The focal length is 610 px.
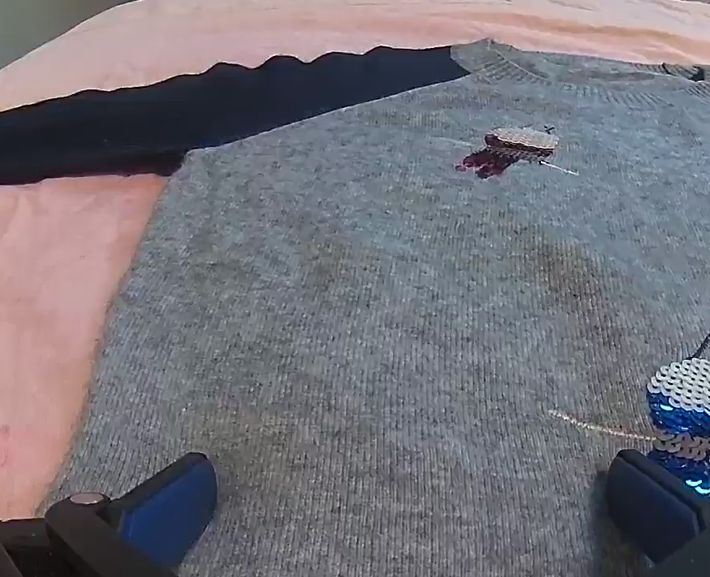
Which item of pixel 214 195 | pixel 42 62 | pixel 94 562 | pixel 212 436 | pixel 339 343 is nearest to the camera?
pixel 94 562

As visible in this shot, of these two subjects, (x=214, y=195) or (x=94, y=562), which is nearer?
(x=94, y=562)

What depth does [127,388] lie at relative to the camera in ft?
0.601

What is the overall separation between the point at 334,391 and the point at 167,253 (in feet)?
0.341

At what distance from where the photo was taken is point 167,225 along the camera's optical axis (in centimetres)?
25.6

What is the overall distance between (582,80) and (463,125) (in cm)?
12.0

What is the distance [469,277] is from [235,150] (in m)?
0.154

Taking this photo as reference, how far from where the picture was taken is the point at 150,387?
18.3 cm

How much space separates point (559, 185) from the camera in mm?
261

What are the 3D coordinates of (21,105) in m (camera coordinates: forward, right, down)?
(0.412, -0.264, -0.145)

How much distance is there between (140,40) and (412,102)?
1.100 ft

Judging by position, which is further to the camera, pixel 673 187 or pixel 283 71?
pixel 283 71

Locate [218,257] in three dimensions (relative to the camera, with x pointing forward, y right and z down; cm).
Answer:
(23.6, -5.4, -1.2)

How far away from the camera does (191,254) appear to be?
23.8 centimetres

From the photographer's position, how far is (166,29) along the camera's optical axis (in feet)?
1.817

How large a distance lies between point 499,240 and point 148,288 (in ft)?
0.446

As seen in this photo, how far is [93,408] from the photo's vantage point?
6.95 inches

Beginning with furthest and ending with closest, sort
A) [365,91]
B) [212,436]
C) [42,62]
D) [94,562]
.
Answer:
1. [42,62]
2. [365,91]
3. [212,436]
4. [94,562]

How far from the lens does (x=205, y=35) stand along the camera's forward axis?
1.673ft

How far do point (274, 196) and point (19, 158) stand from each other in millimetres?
190

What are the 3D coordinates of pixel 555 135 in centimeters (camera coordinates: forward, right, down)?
(29.9, 10.3, -8.1)

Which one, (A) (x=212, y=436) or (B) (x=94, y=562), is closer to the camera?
(B) (x=94, y=562)

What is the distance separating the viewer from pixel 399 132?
12.19 inches
